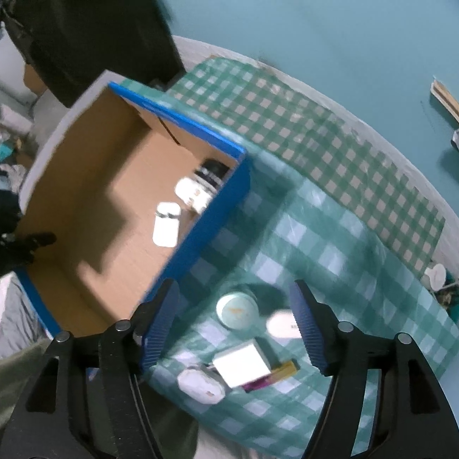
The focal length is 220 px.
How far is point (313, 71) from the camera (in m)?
0.529
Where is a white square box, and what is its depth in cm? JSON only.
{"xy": [240, 363], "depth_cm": 23.3}
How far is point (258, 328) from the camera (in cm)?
26.5
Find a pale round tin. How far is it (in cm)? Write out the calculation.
Pixel: (237, 311)
Opposite edges: (216, 315), (258, 307)
Size in the image = √((258 - 216)² + (315 - 307)²) = 43 px
True size ≈ 4.3 cm
Depth = focal length × true size / size in the image = 220 × 4.3 / 43 = 22.0 cm
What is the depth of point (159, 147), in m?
0.308
